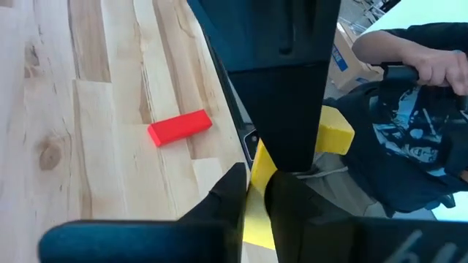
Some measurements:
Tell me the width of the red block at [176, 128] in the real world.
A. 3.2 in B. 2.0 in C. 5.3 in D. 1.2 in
D
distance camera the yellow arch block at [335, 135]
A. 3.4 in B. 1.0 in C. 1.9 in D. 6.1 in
A
